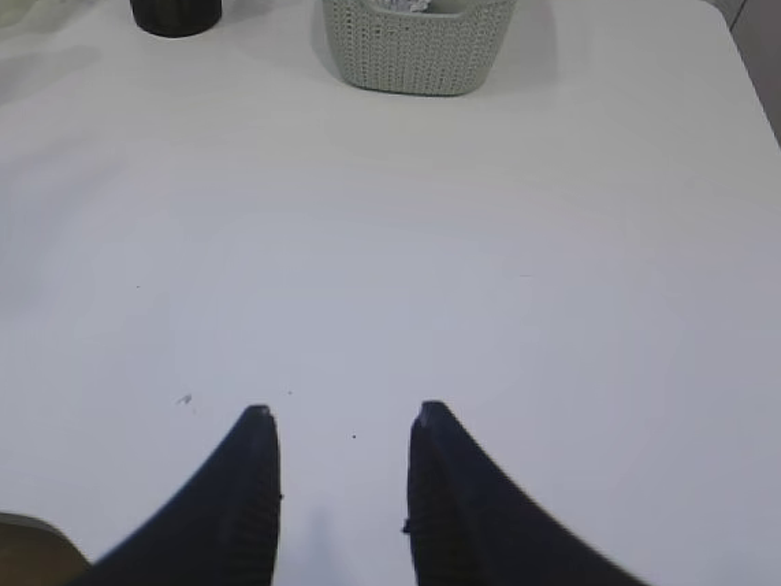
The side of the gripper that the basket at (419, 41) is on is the right.
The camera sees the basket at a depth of fifty centimetres.
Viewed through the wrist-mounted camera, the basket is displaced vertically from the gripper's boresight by three centimetres up.
